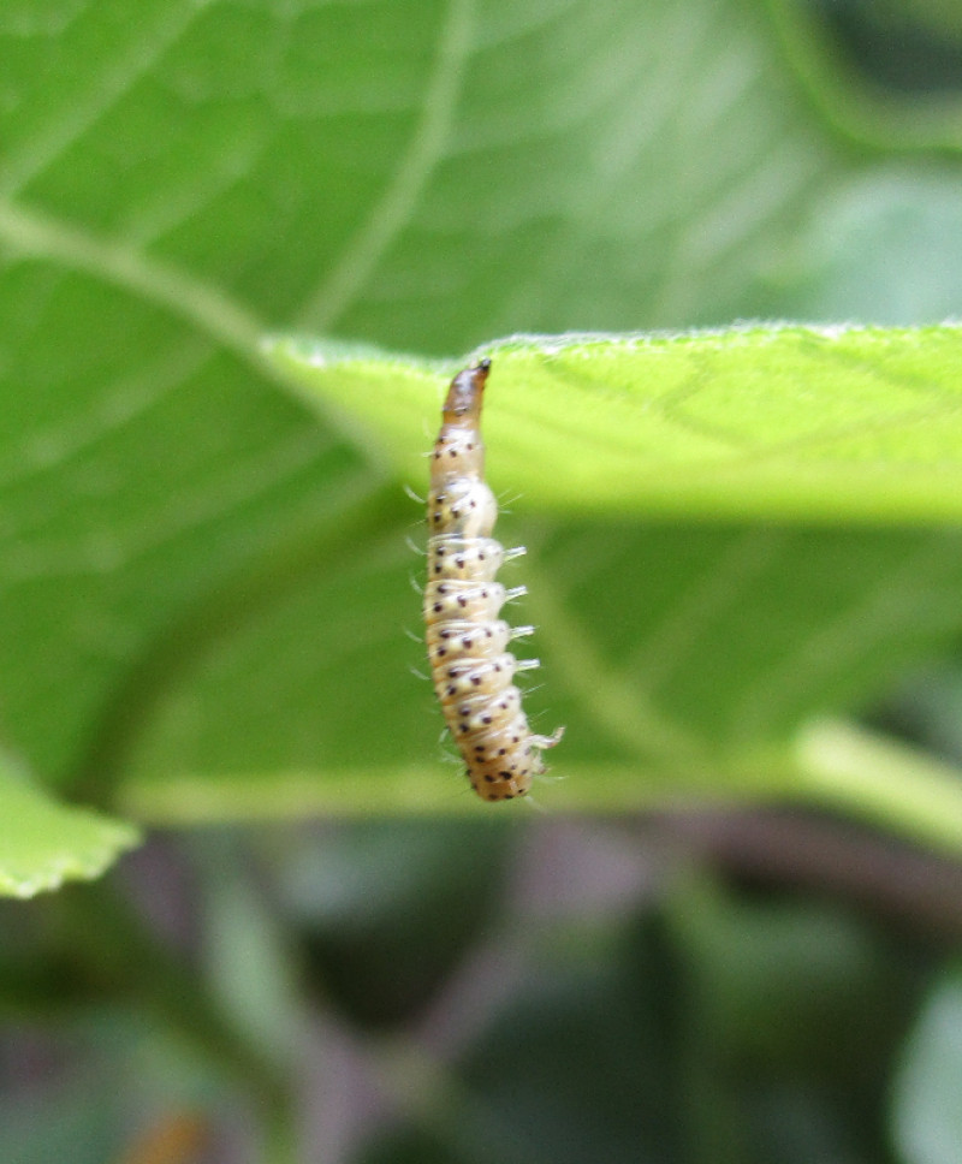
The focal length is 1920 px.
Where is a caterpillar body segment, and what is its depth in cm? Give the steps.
Position in the image: (474, 609)
Opposite edges: (452, 381), (496, 800)
Span in pixels = √((496 − 452)² + (800 − 381)²) = 421 px
Real span ≈ 1.5 cm
Distance from the camera = focal length × real span / span in pixels = 1920 × 1.5 / 421 = 6.8 cm
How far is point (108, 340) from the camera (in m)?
0.062
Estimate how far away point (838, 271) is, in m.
0.067
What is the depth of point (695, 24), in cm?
6.9
